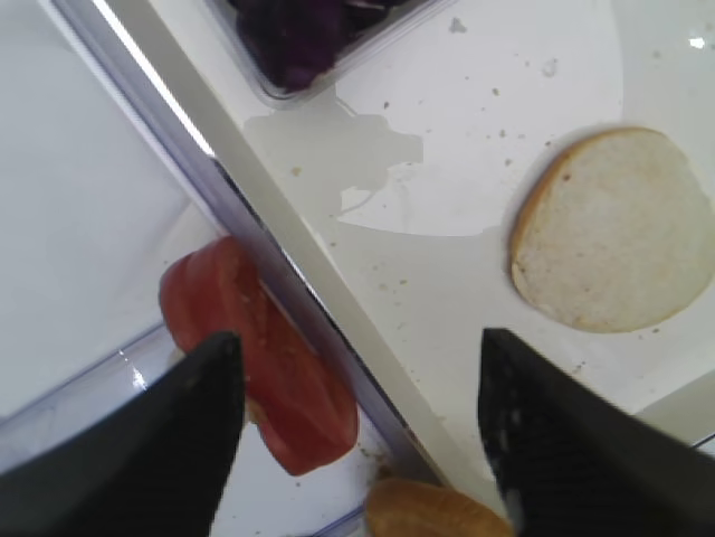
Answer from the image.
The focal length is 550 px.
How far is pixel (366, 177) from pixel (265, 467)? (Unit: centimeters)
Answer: Approximately 15.0 centimetres
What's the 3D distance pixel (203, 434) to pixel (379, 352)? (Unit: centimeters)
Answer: Approximately 15.3 centimetres
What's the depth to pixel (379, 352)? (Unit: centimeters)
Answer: Approximately 24.3 centimetres
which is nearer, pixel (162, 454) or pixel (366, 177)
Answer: Pixel (162, 454)
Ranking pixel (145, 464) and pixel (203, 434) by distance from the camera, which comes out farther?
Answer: Pixel (203, 434)
